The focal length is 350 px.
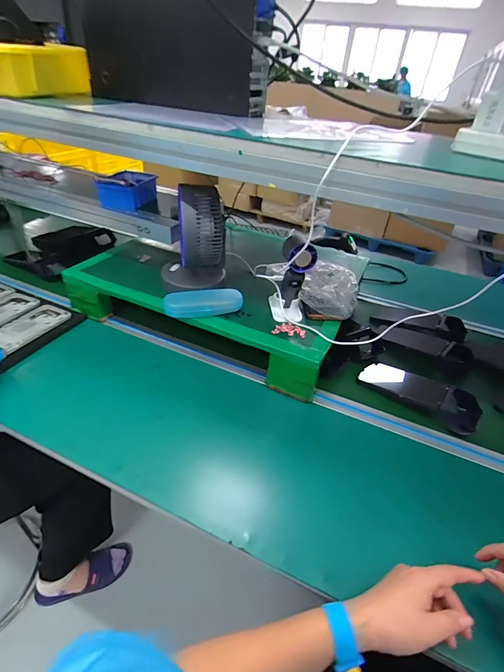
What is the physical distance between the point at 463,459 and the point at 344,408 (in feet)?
0.673

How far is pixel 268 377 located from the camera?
67.4 centimetres

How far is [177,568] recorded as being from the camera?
3.492 feet

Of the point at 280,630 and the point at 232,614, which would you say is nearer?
the point at 280,630

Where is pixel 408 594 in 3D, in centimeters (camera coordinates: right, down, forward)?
(15.7, 25.9, 35.0)

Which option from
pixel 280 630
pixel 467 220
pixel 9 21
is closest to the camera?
pixel 280 630

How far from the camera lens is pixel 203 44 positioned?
59.7 centimetres

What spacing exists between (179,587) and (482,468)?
3.062 feet

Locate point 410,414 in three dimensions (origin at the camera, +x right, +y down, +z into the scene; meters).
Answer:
(0.292, 0.144, 0.641)

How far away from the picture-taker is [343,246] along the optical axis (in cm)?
117.4

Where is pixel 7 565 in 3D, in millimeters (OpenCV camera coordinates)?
(-715, 670, 1022)

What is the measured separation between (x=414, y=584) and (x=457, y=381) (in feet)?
1.581

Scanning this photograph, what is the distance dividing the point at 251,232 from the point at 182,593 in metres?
1.103

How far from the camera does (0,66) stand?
1.964ft

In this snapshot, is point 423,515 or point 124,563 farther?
point 124,563

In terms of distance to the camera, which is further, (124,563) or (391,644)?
(124,563)

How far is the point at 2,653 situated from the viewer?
847 mm

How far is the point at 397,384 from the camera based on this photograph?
2.130ft

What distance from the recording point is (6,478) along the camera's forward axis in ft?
2.443

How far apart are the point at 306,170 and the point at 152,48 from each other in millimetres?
440

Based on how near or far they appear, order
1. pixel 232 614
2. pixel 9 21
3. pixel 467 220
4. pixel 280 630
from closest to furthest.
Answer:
1. pixel 280 630
2. pixel 467 220
3. pixel 9 21
4. pixel 232 614

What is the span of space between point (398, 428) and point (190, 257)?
500 mm

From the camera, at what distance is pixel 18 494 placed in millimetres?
766
